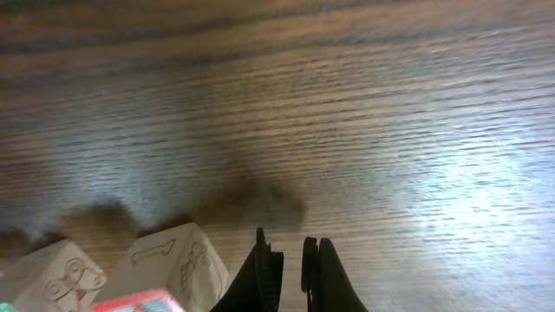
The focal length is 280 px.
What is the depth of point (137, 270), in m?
0.10
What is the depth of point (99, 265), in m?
0.12
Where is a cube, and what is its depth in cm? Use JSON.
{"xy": [170, 276], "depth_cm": 9.1}
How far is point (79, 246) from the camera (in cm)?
12.0
